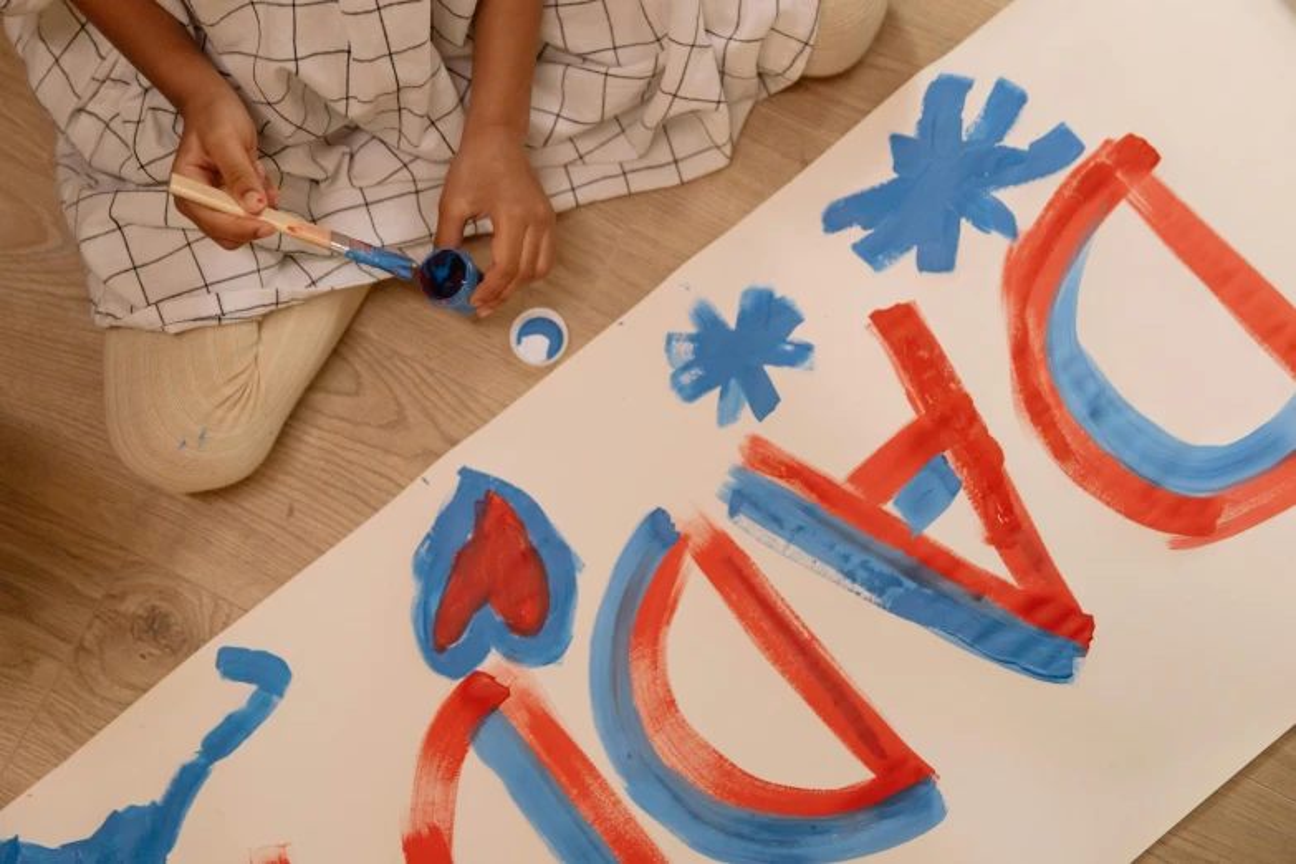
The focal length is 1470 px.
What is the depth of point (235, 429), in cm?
98.2
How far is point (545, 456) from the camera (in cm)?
99.1
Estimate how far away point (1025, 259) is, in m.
0.988
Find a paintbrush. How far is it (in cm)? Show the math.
Pixel: (297, 229)
Opposite edges: (171, 182), (412, 270)
Apparent span = sqrt((412 - 171)^2 + (270 - 182)^2) = 257 px
Physical span: about 16.0 cm
Distance = focal length * physical span / apparent span = 1470 * 16.0 / 257 = 91.5 cm
